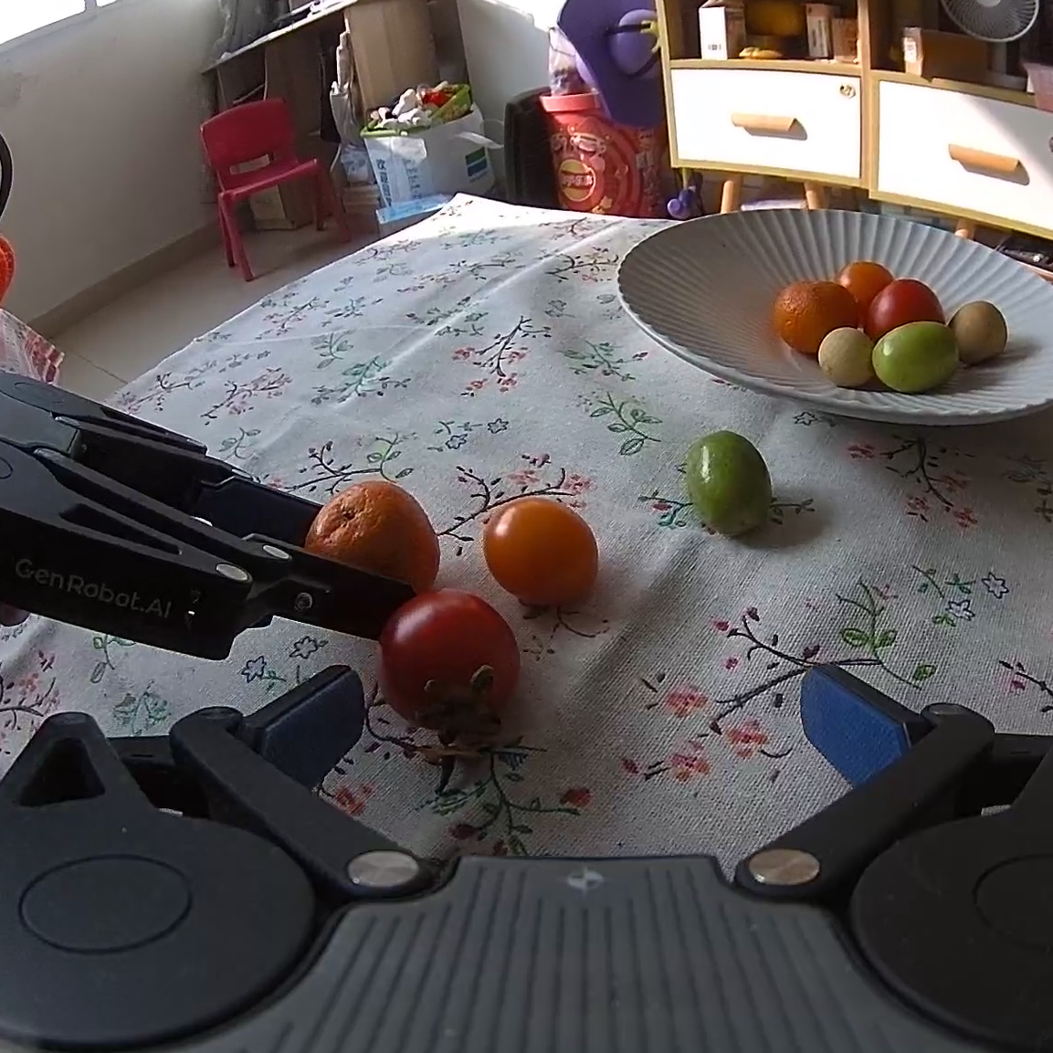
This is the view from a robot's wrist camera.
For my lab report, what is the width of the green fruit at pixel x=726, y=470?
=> 26mm
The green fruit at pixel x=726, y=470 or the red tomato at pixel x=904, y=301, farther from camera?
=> the red tomato
